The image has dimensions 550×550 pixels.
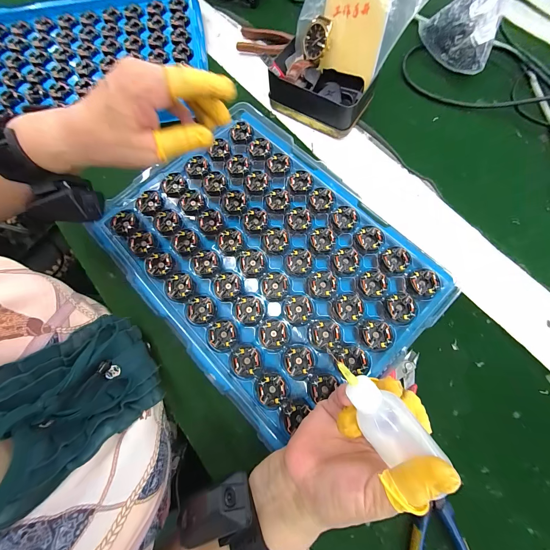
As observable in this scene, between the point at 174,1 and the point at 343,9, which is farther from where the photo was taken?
the point at 174,1

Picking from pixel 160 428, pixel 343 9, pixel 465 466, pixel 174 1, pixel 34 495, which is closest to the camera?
pixel 34 495

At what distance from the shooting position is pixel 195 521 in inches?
7.27

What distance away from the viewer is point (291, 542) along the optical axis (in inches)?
7.04

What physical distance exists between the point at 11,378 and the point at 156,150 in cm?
19.5

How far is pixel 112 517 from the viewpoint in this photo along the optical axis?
16.9cm

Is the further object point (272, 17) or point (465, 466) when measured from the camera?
point (272, 17)

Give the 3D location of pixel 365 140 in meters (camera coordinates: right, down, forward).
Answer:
(0.137, -0.205, 0.373)

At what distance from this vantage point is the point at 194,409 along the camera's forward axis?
0.929 feet

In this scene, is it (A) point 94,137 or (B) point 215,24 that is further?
(B) point 215,24

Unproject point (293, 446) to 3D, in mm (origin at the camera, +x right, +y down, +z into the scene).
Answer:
(15, 141, 200)

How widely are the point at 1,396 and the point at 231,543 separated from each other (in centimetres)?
19.7

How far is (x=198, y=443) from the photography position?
0.264 meters

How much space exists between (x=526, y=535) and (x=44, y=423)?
0.434 metres

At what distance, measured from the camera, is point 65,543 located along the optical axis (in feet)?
0.466

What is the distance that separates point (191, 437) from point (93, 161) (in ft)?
0.936

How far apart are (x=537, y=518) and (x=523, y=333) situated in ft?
0.586

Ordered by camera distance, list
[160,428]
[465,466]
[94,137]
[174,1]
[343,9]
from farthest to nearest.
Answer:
1. [174,1]
2. [343,9]
3. [465,466]
4. [160,428]
5. [94,137]

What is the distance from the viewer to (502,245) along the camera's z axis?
12.65 inches

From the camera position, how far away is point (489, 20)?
0.353 meters

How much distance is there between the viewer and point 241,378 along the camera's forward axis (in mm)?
261

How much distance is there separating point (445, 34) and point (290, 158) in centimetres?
33.4

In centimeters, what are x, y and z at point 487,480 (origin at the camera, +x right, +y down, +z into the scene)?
(21.5, 20.8, 24.7)
